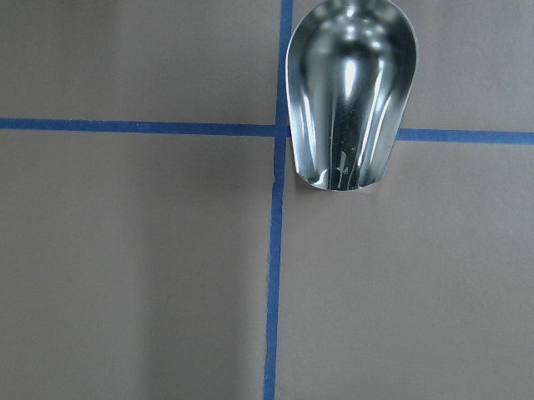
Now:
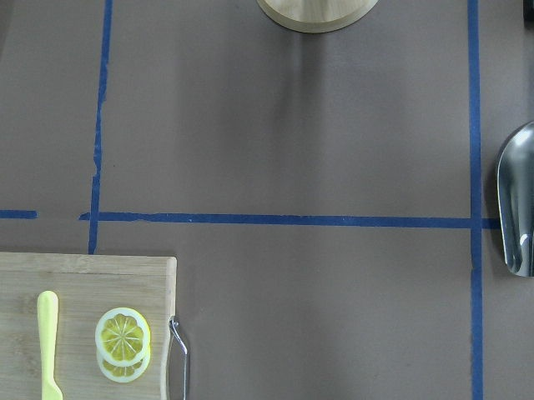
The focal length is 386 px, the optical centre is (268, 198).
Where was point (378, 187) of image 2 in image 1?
[177, 88]
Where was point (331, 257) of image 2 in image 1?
[124, 169]
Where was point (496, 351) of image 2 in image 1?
[293, 270]
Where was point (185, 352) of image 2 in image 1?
out of view
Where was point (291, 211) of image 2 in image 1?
[80, 115]
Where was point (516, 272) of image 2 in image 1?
[313, 183]
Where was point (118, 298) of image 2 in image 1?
out of view
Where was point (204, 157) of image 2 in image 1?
out of view
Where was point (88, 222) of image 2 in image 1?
out of view
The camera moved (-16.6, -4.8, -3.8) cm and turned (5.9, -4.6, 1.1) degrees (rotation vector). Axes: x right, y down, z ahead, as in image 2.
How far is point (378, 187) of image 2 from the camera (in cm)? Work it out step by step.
Match in image 1: (177, 88)
Lens distortion: small
Without the rotation = (177, 88) rotated by (-5.9, 4.6, -1.1) degrees = (209, 133)
Disparity in x = 209 - 378 = -169 px
Pixels from centre = 209 - 268 = -59 px
Depth = (focal length · move right - pixels from centre · move ahead) / disparity = (386 · (-16.6) - (-59) · (-3.8)) / (-169) = (-6407.6 - 224.2) / (-169) = -6631.8 / (-169) = 39.2 cm
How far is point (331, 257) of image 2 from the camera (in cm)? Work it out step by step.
Match in image 1: (124, 169)
Lens distortion: small
Without the rotation = (124, 169) rotated by (-5.9, 4.6, -1.1) degrees = (158, 211)
Disparity in x = 158 - 331 = -173 px
Pixels from centre = 158 - 268 = -110 px
Depth = (focal length · move right - pixels from centre · move ahead) / disparity = (386 · (-16.6) - (-110) · (-3.8)) / (-173) = (-6407.6 - 418) / (-173) = -6825.6 / (-173) = 39.5 cm
